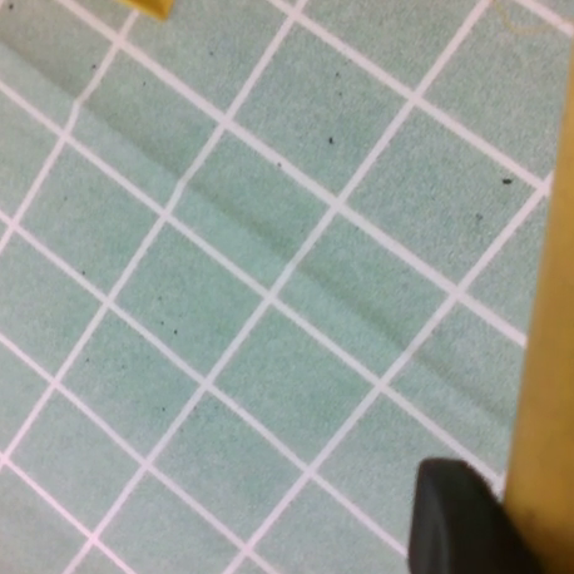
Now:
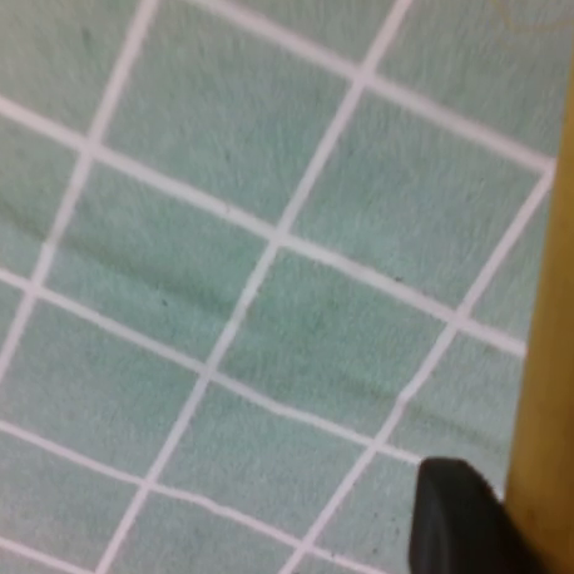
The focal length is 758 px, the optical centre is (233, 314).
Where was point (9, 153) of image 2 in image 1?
[397, 286]
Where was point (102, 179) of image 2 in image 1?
[458, 317]
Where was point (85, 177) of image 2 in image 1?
[447, 313]
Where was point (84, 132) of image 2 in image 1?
[456, 283]
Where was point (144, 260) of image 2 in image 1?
[473, 382]
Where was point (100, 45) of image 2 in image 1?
[486, 229]
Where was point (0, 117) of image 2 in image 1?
[399, 262]
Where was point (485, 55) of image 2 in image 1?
out of view
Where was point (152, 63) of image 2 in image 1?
[520, 247]
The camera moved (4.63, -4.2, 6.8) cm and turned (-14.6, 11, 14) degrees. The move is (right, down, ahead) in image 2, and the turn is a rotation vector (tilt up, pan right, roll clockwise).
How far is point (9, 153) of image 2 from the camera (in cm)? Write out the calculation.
Same point in image 1: (397, 286)
Lens distortion: small
Without the rotation = (397, 286) rotated by (14.6, -11, -14) degrees = (218, 68)
Parallax in x = 218 - 9 = 209 px
Pixels from centre = 218 - 233 = -15 px
Depth = (focal length · move right - pixels from centre · move ahead) / parallax = (758 · 4.63 - (-15) · 6.8) / 209 = (3509.54 - (-102)) / 209 = 3611.54 / 209 = 17.3 cm
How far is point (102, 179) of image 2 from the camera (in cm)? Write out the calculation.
Same point in image 1: (458, 317)
Lens distortion: small
Without the rotation = (458, 317) rotated by (14.6, -11, -14) degrees = (283, 87)
Parallax in x = 283 - 102 = 181 px
Pixels from centre = 283 - 233 = 50 px
Depth = (focal length · move right - pixels from centre · move ahead) / parallax = (758 · 4.63 - 50 · 6.8) / 181 = (3509.54 - 340) / 181 = 3169.54 / 181 = 17.5 cm
